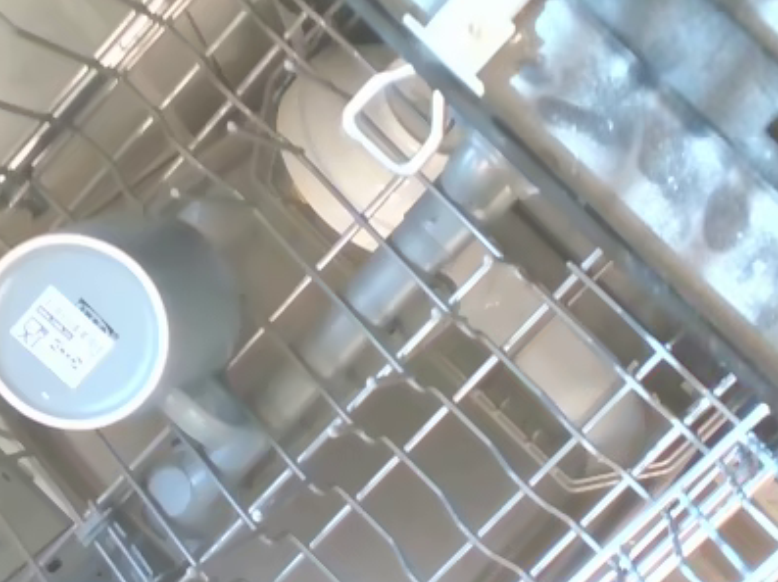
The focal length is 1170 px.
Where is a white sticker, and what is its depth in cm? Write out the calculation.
Location: (65, 336)
Opposite edges: (33, 305), (96, 363)
Apparent span = sqrt((96 - 33)^2 + (363 - 305)^2) = 86 px
Physical span: about 3.3 cm
Depth = focal length * physical span / apparent span = 1170 * 3.3 / 86 = 44.9 cm
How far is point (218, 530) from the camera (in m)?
0.545
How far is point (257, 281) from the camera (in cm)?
54.0
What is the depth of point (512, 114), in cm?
29.3
